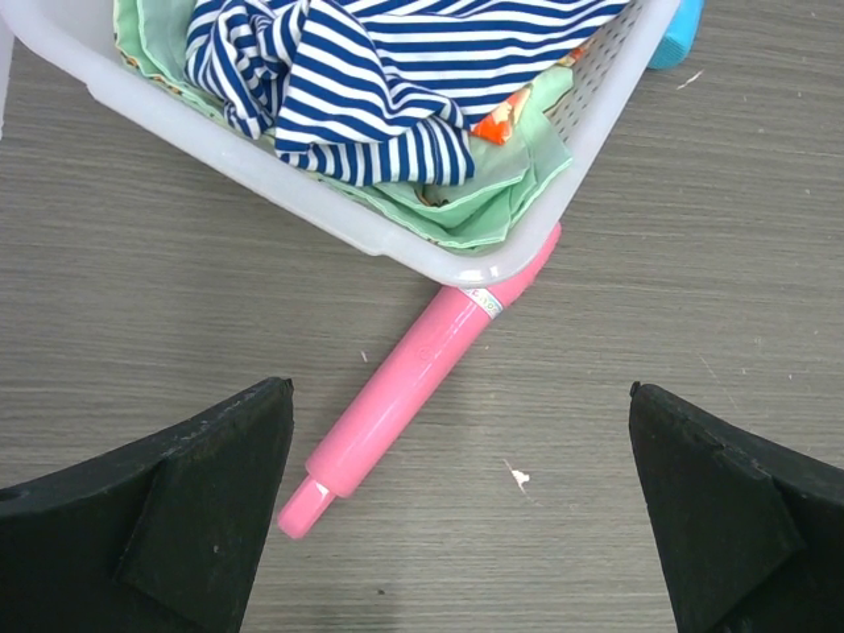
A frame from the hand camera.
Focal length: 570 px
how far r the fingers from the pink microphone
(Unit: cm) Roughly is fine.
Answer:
17 centimetres from the fingertips.
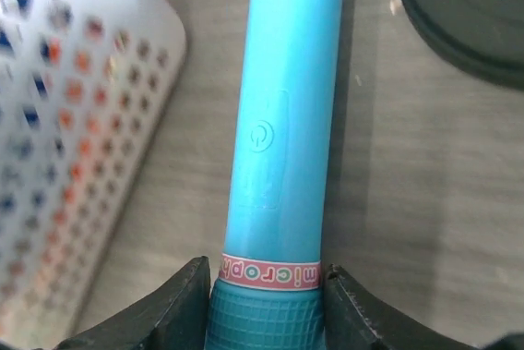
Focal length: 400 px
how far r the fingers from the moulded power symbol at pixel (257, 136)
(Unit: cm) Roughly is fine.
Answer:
5 centimetres from the fingertips.
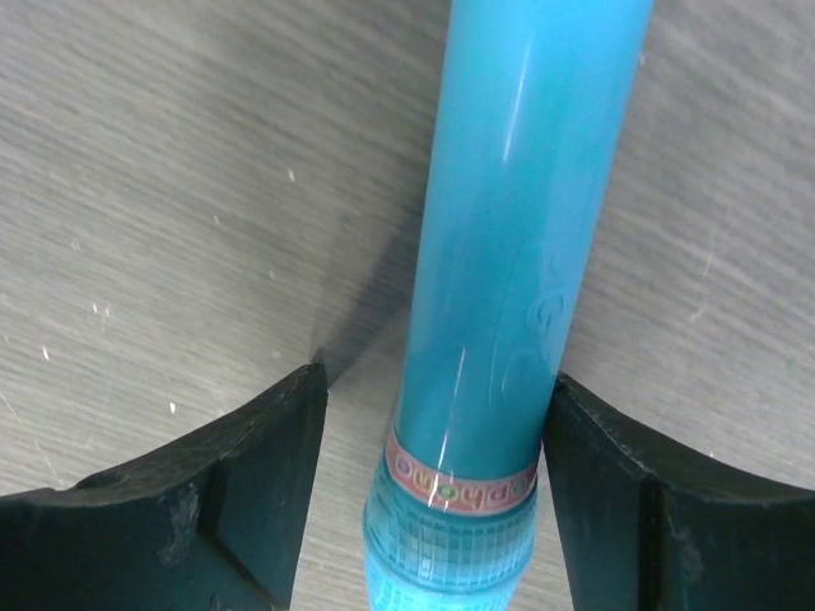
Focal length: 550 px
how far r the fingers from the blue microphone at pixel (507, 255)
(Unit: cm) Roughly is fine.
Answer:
6 centimetres from the fingertips.
